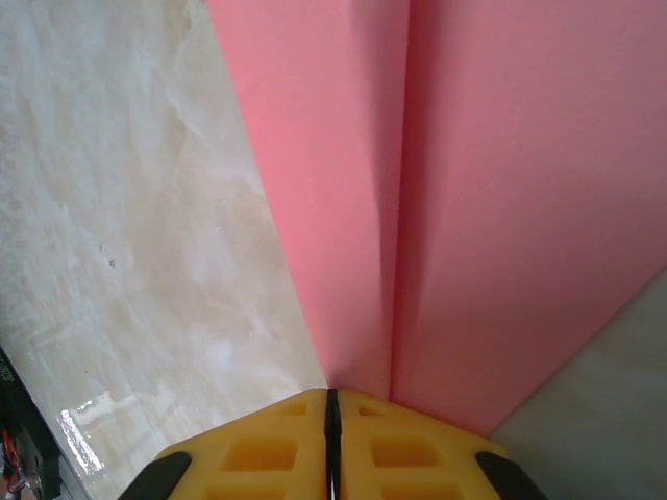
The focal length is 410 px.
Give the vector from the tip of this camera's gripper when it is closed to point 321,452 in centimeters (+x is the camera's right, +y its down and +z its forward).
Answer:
(-0.3, -0.4, -2.9)

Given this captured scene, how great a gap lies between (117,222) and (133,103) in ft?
0.149

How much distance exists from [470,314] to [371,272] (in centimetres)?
2.0

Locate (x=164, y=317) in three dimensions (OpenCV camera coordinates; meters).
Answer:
(-0.058, 0.022, 0.141)

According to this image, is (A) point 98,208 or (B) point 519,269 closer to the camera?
(B) point 519,269

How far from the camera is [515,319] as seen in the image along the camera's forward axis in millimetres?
64

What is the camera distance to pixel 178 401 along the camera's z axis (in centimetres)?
14.6

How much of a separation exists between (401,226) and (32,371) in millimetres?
310

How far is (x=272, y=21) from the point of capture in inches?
3.26

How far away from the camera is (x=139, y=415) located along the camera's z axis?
173mm

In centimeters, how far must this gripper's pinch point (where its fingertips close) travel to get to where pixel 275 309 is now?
2.8

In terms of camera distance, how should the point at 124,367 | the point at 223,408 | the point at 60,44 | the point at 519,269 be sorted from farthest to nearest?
the point at 124,367 > the point at 60,44 > the point at 223,408 > the point at 519,269

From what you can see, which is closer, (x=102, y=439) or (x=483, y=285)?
(x=483, y=285)

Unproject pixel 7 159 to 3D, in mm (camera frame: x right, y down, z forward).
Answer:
(-176, -51, 219)

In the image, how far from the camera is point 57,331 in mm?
223

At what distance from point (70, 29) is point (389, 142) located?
0.457ft

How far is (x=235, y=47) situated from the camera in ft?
0.303

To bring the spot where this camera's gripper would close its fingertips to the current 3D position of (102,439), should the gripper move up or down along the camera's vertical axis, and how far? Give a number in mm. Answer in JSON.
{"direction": "down", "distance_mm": 61}

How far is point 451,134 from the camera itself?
0.064m

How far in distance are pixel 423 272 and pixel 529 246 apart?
0.061 ft

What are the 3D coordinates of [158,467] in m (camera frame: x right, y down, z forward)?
(-0.026, 0.031, 0.060)

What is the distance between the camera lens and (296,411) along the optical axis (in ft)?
0.261

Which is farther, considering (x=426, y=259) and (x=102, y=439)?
(x=102, y=439)

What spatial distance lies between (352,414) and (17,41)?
213 mm

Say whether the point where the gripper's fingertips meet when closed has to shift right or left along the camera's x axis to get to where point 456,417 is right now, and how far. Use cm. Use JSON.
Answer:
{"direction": "right", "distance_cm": 2.2}

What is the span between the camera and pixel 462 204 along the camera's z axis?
6.6 cm

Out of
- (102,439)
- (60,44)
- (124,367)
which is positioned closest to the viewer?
(60,44)
